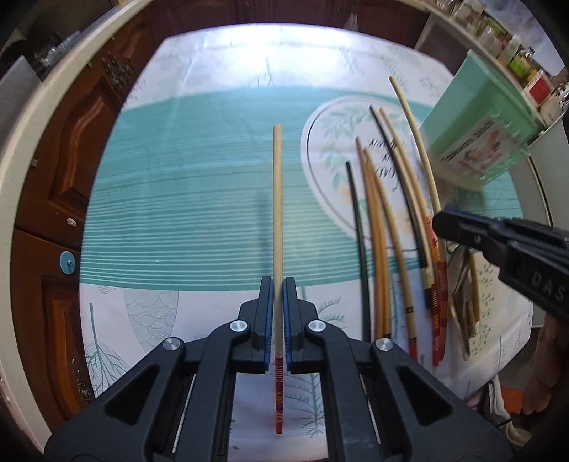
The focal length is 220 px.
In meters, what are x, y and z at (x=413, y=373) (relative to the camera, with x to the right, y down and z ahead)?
(0.046, 0.051, 0.051)

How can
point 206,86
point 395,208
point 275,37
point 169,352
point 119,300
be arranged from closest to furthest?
point 169,352, point 119,300, point 395,208, point 206,86, point 275,37

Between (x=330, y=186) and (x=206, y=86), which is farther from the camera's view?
(x=206, y=86)

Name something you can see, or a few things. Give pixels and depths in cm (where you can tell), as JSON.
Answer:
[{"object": "wooden cabinet", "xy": [64, 171]}, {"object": "pale chopstick", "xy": [277, 213], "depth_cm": 13.9}]

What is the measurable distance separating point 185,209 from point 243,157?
8.6 centimetres

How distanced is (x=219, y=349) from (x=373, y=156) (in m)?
0.267

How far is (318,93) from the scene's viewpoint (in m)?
0.282

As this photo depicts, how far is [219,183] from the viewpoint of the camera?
0.225 m

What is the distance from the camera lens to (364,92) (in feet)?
0.959

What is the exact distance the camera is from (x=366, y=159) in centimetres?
24.9

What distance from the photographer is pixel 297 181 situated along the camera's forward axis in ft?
0.761

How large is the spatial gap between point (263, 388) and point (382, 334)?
0.130 m

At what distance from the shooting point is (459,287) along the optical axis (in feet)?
0.639

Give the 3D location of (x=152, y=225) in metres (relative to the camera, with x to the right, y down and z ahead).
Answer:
(-0.138, 0.002, 0.207)

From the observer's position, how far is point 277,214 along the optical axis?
139 millimetres

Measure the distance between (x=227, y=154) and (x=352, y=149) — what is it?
0.153m

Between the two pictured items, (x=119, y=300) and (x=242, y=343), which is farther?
(x=119, y=300)

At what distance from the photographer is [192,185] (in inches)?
8.76
